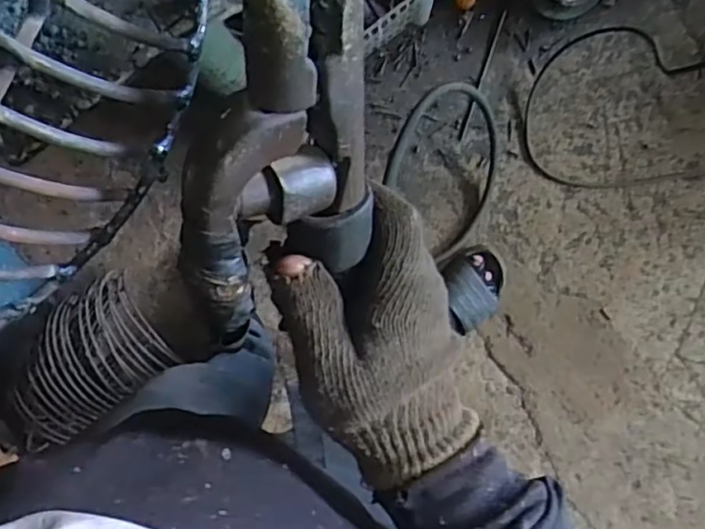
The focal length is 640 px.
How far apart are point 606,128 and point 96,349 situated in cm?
94.4

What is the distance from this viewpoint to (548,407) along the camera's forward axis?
1.19 m

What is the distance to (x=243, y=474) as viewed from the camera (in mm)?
294

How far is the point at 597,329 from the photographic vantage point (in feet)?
3.80

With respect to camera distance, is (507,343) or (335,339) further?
(507,343)

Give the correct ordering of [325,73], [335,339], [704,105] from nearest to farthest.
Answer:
[325,73]
[335,339]
[704,105]

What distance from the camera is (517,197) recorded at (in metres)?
1.14

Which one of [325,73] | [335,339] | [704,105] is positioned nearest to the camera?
[325,73]

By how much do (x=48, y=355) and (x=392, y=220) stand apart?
95.6 centimetres

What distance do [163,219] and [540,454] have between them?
810mm

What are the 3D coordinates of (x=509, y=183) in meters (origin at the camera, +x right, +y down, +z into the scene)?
(0.270, -0.142, 1.138)

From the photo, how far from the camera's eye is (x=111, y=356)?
1.07 metres

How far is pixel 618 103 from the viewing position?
1113mm

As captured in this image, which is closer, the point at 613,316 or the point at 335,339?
the point at 335,339

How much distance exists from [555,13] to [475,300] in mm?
491

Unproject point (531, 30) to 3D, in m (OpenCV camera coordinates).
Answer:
(0.303, -0.399, 1.110)

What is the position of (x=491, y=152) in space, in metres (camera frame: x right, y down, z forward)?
(0.235, -0.192, 1.117)

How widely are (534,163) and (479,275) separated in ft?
0.72

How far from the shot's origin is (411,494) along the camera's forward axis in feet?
0.99

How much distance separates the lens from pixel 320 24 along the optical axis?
0.687ft

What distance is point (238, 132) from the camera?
0.22 metres

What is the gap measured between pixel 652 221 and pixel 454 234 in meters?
0.34

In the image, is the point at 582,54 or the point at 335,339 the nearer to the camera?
the point at 335,339
